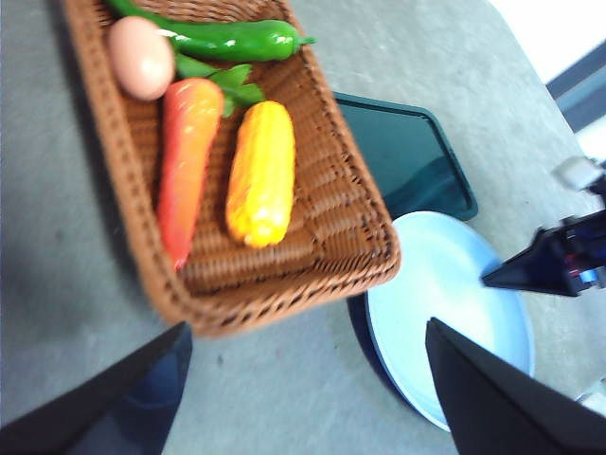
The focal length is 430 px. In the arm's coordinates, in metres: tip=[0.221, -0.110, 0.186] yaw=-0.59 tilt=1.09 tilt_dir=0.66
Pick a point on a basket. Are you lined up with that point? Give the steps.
Basket: pixel (115, 153)
Spot straight below the gripper: (153, 443)
Gap right in the image ≈ -0.068 m
Gap up in the image ≈ 0.127 m
Image right, in the arm's axes = (cos(yaw), sin(yaw)) = (cos(-0.59), sin(-0.59)) = (0.831, -0.556)
Image up, in the arm's axes = (-sin(yaw), cos(yaw)) = (0.556, 0.831)
Move = gap right * image right + gap up * image up = -0.068 * (0.831, -0.556) + 0.127 * (0.556, 0.831) = (0.014, 0.143) m
Target = tip + move = (0.221, -0.110) + (0.014, 0.143) = (0.235, 0.033) m
Length of the move = sqrt(0.014^2 + 0.143^2) = 0.144 m
Lined up (within 0.02 m)? 0.144 >= 0.02, so no
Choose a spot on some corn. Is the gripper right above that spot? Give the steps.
Corn: pixel (260, 172)
Spot straight below the gripper: (153, 443)
Gap right in the image ≈ 0.021 m
Gap up in the image ≈ 0.162 m
Image right, in the arm's axes = (cos(yaw), sin(yaw)) = (cos(-0.59), sin(-0.59)) = (0.831, -0.556)
Image up, in the arm's axes = (-sin(yaw), cos(yaw)) = (0.556, 0.831)
Move = gap right * image right + gap up * image up = 0.021 * (0.831, -0.556) + 0.162 * (0.556, 0.831) = (0.108, 0.123) m
Target = tip + move = (0.221, -0.110) + (0.108, 0.123) = (0.329, 0.013) m
Length of the move = sqrt(0.108^2 + 0.123^2) = 0.164 m
Lined up (within 0.02 m)? 0.164 >= 0.02, so no
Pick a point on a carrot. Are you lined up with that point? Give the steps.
Carrot: pixel (185, 156)
Spot straight below the gripper: (153, 443)
Gap right in the image ≈ -0.028 m, ignoring height (the point only appears right of the landing spot because of the viewpoint)
Gap up in the image ≈ 0.163 m
Image right, in the arm's axes = (cos(yaw), sin(yaw)) = (cos(-0.59), sin(-0.59)) = (0.831, -0.556)
Image up, in the arm's axes = (-sin(yaw), cos(yaw)) = (0.556, 0.831)
Move = gap right * image right + gap up * image up = -0.028 * (0.831, -0.556) + 0.163 * (0.556, 0.831) = (0.067, 0.151) m
Target = tip + move = (0.221, -0.110) + (0.067, 0.151) = (0.288, 0.041) m
Length of the move = sqrt(0.067^2 + 0.151^2) = 0.165 m
Lined up (within 0.02 m)? 0.165 >= 0.02, so no
